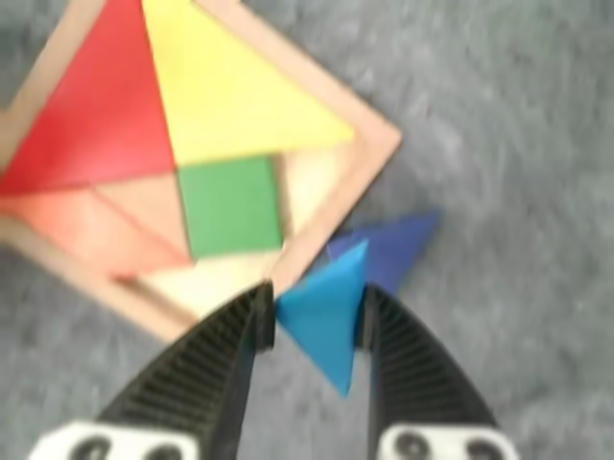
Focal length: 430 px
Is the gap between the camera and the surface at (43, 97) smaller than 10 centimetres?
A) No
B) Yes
A
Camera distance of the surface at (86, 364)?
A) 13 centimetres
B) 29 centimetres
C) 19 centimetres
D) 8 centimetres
C
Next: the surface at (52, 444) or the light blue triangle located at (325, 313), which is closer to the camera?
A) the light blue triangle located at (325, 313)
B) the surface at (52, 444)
B
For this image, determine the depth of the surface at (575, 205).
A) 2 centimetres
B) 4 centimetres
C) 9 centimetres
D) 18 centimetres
D
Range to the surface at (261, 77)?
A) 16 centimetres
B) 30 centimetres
A
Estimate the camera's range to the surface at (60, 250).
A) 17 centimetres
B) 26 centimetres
A
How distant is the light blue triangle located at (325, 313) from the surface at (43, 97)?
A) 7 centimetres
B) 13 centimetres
B
